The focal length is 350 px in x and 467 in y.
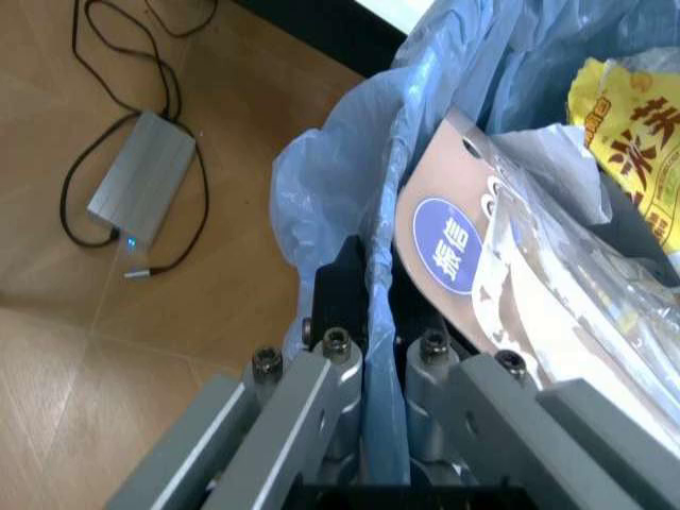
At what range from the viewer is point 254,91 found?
1.076 meters

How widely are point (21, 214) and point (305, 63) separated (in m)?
0.849

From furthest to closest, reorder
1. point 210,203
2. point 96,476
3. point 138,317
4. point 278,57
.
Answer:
point 278,57
point 210,203
point 138,317
point 96,476

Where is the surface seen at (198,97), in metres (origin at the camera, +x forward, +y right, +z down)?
(0.986, -0.406, -0.343)

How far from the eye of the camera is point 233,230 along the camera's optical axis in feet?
3.027

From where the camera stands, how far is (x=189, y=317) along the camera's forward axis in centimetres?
81.7

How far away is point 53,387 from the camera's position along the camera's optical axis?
67.4 centimetres

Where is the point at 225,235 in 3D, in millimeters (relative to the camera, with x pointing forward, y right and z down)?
(910, -300, -44)

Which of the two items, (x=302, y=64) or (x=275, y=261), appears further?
(x=302, y=64)

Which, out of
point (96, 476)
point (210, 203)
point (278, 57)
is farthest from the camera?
point (278, 57)

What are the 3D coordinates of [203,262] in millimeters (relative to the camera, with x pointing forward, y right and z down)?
(865, -342, 10)

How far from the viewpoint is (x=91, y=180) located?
804mm

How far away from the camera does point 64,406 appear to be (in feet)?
2.212

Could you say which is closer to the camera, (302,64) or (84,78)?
(84,78)

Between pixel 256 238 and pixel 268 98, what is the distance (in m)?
0.368

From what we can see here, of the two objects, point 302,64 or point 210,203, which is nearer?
point 210,203

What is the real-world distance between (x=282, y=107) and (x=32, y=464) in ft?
2.902

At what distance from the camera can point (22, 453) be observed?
2.074 ft

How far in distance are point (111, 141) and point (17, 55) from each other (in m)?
0.242

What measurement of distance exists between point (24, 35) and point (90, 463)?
30.25 inches

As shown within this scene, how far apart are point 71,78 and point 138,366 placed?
56.6cm

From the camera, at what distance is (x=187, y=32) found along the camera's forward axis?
3.375 feet

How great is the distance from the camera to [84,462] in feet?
2.177
